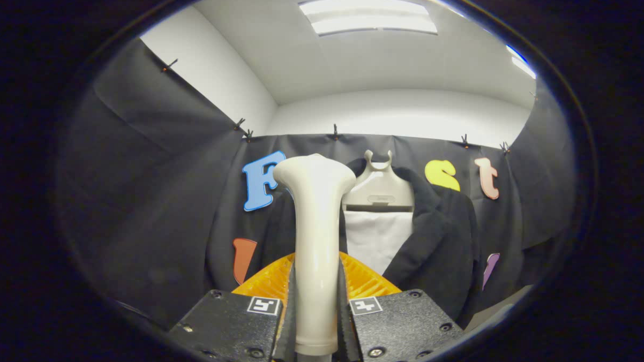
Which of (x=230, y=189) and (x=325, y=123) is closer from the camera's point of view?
(x=230, y=189)

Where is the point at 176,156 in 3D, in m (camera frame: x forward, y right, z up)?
(0.521, -0.613, 0.122)

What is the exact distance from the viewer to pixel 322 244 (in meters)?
0.114

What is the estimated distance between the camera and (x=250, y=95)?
1.434m

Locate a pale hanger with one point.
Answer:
(377,189)

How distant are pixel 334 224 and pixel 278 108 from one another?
85.29 inches

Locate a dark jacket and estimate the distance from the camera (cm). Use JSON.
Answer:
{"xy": [438, 246], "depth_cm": 19.7}

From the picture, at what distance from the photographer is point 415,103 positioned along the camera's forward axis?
4.292ft

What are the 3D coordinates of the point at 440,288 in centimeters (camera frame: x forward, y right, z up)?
(15.5, 17.6, -18.0)

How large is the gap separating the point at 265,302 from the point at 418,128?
143.9 centimetres

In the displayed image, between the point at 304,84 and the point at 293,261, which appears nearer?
the point at 293,261

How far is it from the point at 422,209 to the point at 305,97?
200.9cm

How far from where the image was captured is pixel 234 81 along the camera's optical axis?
1180mm

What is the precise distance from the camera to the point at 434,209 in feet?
0.744

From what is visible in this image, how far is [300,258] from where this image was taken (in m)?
0.110

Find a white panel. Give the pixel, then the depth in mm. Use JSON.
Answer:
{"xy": [376, 246], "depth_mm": 228}

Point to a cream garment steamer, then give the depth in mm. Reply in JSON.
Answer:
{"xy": [315, 240], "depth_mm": 116}

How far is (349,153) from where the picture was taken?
2.940 ft

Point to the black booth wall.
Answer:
(149, 203)

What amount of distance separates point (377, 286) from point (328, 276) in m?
0.034

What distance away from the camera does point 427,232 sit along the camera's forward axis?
0.678 feet

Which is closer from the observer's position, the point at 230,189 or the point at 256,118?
the point at 230,189
